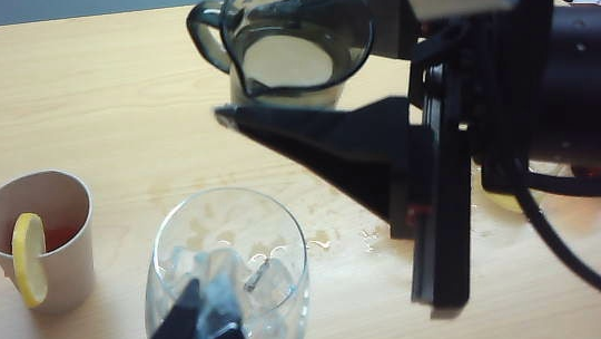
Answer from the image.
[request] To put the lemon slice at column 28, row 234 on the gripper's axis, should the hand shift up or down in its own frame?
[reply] It's down.
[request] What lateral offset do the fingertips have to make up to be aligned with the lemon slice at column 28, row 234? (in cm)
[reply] It comes to 13.0 centimeters to the left.
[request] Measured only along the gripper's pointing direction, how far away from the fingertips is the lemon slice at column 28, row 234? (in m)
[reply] The lemon slice at column 28, row 234: 0.164 meters.
